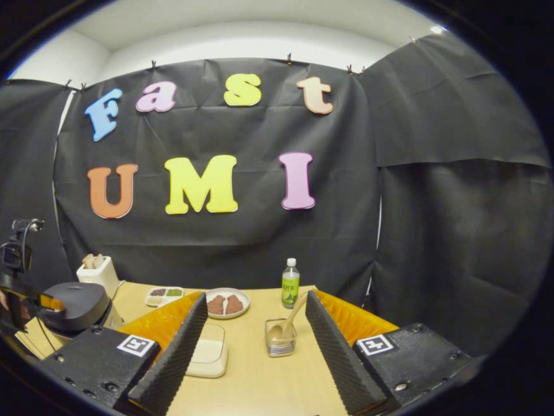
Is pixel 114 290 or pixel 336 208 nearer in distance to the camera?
pixel 114 290

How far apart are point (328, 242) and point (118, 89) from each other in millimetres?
1568

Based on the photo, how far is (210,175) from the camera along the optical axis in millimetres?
922

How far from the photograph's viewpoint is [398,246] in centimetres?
87.3

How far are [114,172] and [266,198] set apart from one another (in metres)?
0.80

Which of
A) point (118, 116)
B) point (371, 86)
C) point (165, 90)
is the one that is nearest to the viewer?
point (118, 116)

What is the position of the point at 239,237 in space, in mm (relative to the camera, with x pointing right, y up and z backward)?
(-178, -160, -937)

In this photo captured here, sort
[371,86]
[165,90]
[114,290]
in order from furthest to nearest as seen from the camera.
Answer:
[371,86]
[165,90]
[114,290]

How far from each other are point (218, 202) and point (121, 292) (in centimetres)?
68.5

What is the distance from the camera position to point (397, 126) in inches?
33.23

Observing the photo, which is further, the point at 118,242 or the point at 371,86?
the point at 371,86

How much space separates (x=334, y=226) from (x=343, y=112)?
0.75m

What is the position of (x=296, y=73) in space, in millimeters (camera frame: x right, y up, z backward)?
(152, 955, -988)

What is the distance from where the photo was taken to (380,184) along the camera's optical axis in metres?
1.02

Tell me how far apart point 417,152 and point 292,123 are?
2.170 feet

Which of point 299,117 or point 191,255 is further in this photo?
point 299,117

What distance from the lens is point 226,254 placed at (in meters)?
0.93

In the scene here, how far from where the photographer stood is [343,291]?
3.331ft

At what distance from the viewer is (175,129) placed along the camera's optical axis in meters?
0.85

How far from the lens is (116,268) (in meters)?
0.77

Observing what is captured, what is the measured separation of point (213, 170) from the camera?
3.033ft

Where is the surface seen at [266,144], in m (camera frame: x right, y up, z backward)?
(-0.048, 0.362, -0.965)

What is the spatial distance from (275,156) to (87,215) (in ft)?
3.47
